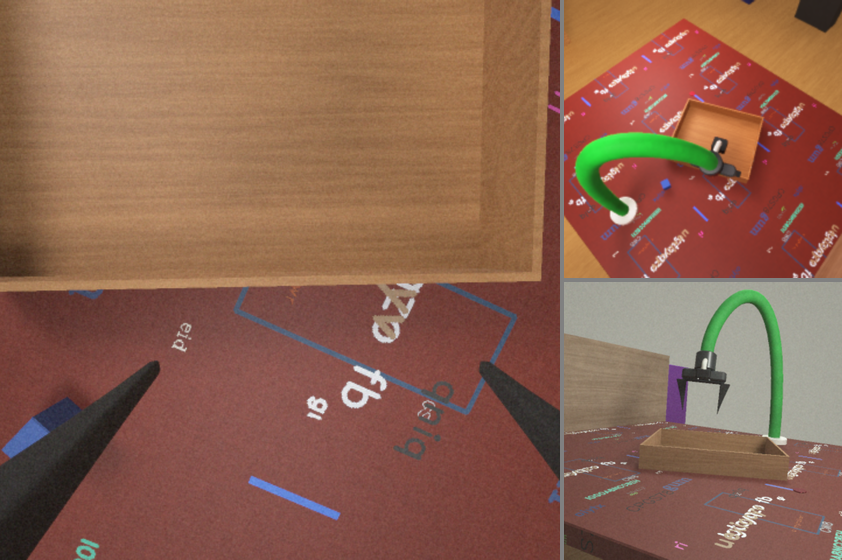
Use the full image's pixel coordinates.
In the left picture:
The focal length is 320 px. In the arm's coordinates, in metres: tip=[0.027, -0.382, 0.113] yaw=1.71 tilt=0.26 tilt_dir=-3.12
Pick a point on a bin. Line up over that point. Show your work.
Bin: pixel (238, 143)
Spot straight below the gripper: (312, 309)
Gap right in the image ≈ -0.044 m
Gap up in the image ≈ 0.103 m
Image right, in the arm's axes = (cos(yaw), sin(yaw)) = (cos(1.71), sin(1.71)) = (-0.139, 0.990)
Image up, in the arm's axes = (-sin(yaw), cos(yaw)) = (-0.990, -0.139)
Move = gap right · image right + gap up · image up = -0.044 · (-0.139, 0.990) + 0.103 · (-0.990, -0.139) = (-0.096, -0.058) m
New position = tip + move = (0.027, -0.382) + (-0.096, -0.058) = (-0.069, -0.440) m
Length of the move = √((-0.096)² + (-0.058)²) = 0.112 m
Lined up to begin with (within 0.02 m)? 0.112 ≥ 0.02, so no
